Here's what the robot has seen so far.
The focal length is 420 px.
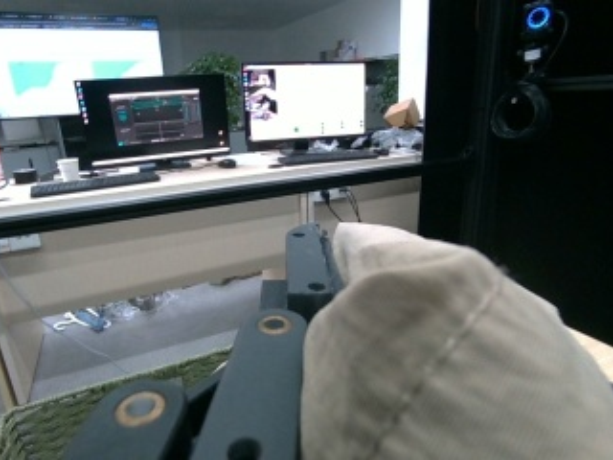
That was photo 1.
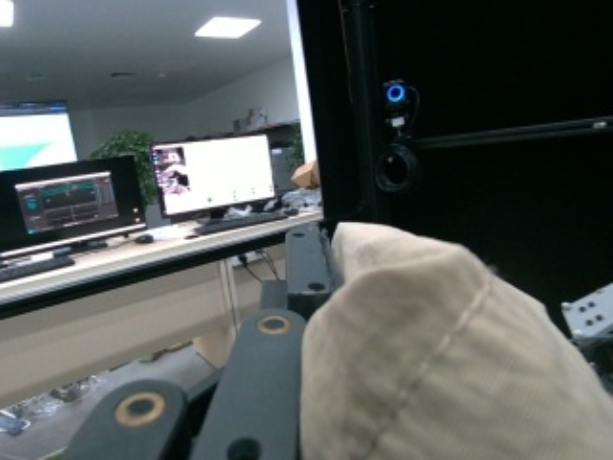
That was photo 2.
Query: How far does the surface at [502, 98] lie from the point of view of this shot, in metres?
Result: approx. 1.20 m
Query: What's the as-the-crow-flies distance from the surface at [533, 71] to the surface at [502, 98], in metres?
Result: approx. 0.10 m
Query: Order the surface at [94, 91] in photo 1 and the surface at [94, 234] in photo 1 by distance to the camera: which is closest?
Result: the surface at [94, 234] in photo 1
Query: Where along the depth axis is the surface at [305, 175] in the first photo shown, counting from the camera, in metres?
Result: approx. 1.22 m
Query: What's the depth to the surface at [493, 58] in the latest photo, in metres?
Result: approx. 1.19 m
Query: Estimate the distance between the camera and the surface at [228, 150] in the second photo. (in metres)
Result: approx. 2.03 m
